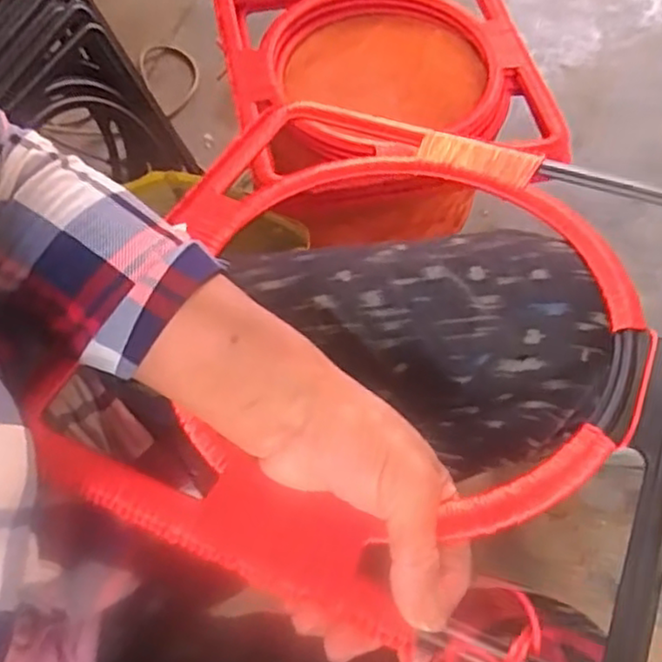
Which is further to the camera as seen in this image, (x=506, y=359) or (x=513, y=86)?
(x=513, y=86)

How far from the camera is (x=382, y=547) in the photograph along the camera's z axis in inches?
12.56

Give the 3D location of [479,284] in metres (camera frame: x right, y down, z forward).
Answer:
(0.089, -0.028, 0.403)

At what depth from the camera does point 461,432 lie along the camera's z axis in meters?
0.443

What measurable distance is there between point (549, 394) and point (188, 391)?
214 mm

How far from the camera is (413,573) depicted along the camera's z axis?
28.8 cm

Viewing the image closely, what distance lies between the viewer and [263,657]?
346 millimetres

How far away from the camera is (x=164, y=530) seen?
0.329 meters

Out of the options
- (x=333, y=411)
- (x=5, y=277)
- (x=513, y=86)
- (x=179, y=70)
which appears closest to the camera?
(x=333, y=411)

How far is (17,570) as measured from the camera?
288 millimetres

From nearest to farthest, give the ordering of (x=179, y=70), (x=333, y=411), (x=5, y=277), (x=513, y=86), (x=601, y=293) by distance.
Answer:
(x=333, y=411), (x=5, y=277), (x=601, y=293), (x=513, y=86), (x=179, y=70)

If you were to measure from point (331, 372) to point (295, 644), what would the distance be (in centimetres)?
14.2

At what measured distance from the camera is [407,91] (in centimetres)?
76.5

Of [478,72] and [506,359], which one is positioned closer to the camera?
[506,359]

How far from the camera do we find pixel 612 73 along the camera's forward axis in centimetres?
115.2

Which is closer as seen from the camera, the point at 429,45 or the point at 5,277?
the point at 5,277

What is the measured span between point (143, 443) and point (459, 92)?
1.842ft

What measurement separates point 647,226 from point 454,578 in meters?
0.860

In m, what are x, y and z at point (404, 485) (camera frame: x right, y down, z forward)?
(0.032, 0.067, 0.295)

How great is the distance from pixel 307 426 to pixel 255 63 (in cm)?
54.5

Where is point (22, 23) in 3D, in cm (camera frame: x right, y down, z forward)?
(-35.2, -35.0, 77.3)

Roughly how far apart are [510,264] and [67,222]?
0.815 feet

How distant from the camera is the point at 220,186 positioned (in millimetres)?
467
